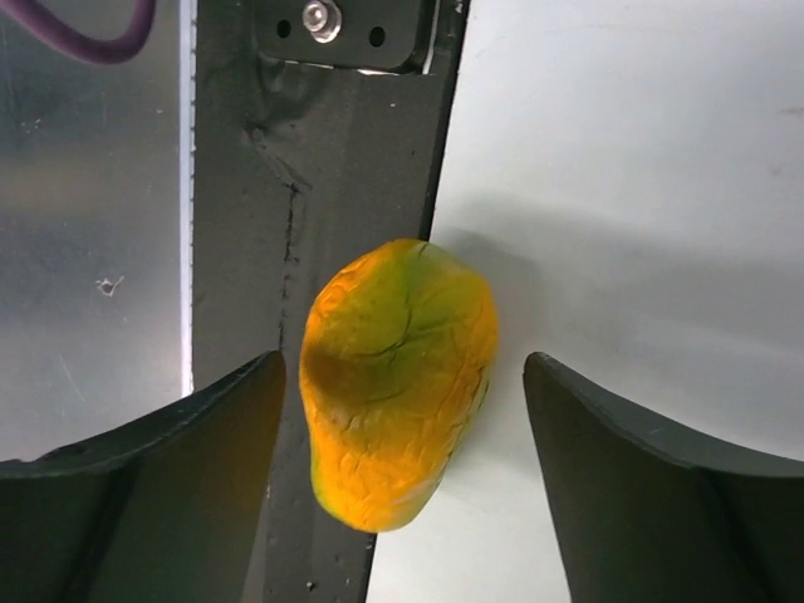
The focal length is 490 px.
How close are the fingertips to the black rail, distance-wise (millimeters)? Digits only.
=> 81
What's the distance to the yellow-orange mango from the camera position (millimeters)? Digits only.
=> 136
